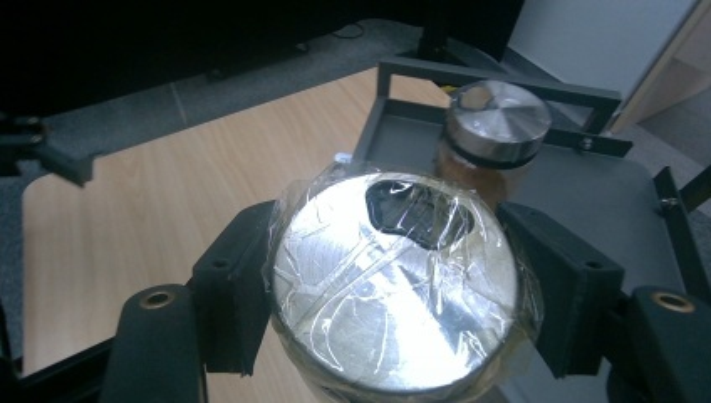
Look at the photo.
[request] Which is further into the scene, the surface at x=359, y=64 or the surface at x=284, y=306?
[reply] The surface at x=359, y=64
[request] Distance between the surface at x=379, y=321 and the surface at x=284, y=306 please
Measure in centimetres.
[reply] 2.0 centimeters
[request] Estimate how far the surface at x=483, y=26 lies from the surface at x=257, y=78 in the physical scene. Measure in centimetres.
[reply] 114.4 centimeters
